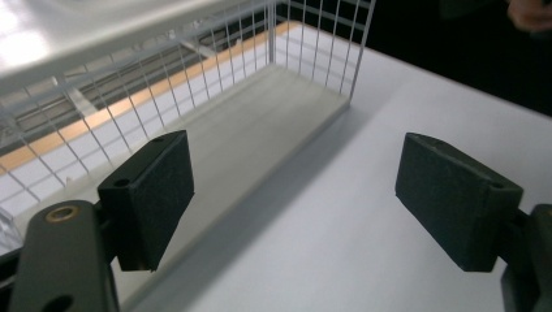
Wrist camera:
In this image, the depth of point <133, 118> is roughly thirty-nine centimetres.
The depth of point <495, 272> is twenty-six centimetres.
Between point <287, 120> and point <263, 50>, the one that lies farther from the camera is point <263, 50>.
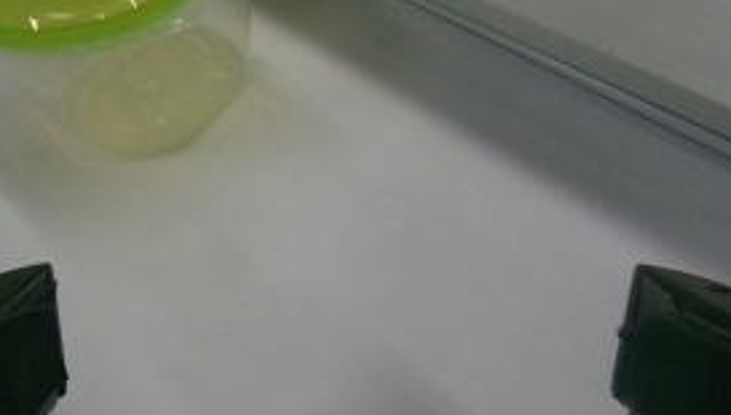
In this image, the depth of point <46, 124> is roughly twenty-one centimetres.
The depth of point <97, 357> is sixteen centimetres.
